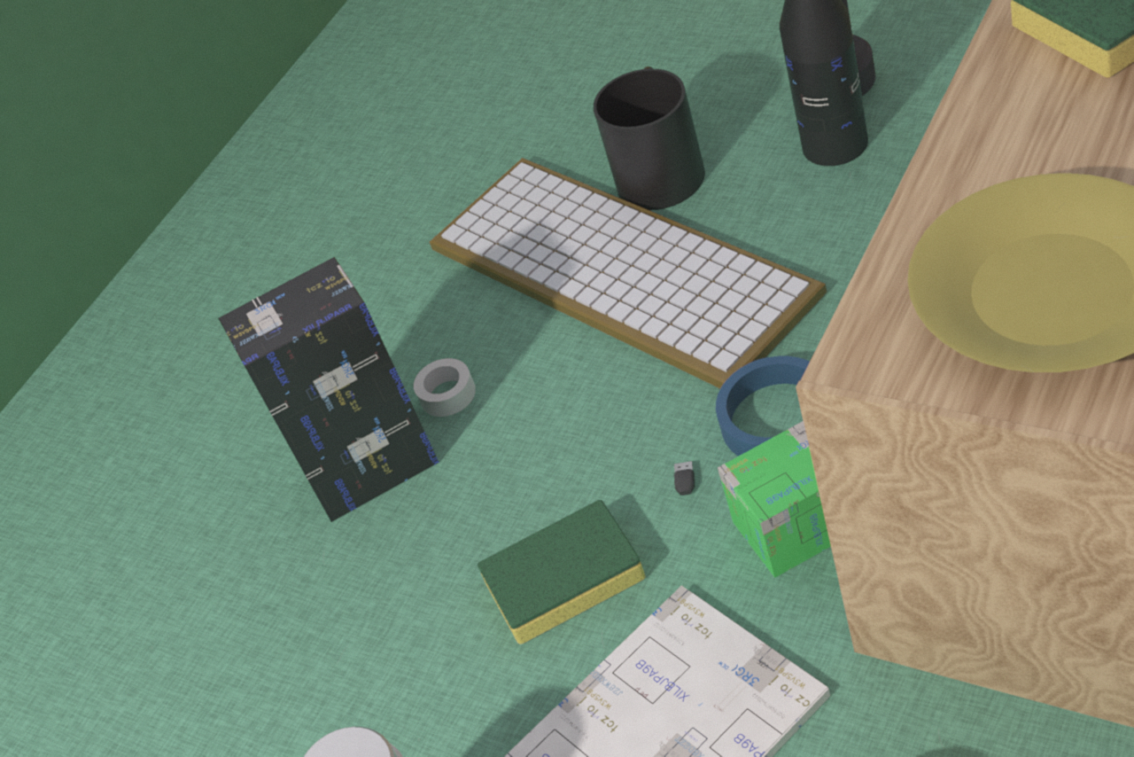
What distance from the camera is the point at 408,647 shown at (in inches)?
50.79

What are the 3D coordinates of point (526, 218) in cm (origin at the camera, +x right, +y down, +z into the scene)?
(-3.7, -14.6, 157.1)

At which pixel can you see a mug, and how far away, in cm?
(654, 149), 150.5 cm

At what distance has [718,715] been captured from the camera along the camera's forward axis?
117.3 centimetres

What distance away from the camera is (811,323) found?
141.4 centimetres

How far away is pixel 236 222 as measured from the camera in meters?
1.70

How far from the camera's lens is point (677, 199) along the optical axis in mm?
1550

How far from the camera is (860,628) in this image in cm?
116.5

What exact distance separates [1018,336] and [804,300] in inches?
17.44

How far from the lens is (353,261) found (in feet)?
5.29

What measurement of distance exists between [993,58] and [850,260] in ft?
1.07

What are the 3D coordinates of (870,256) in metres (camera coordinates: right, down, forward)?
(0.186, -0.075, 1.054)

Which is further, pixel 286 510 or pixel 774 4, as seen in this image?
pixel 774 4

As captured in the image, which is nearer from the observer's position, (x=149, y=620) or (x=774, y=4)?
(x=149, y=620)

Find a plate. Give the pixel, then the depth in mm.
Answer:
(1031,273), 1007 mm

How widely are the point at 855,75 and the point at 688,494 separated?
16.44 inches

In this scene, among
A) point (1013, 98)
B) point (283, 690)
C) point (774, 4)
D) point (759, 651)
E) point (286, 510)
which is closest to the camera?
point (1013, 98)

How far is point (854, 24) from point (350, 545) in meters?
0.72

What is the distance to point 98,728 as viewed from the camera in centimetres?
131.0
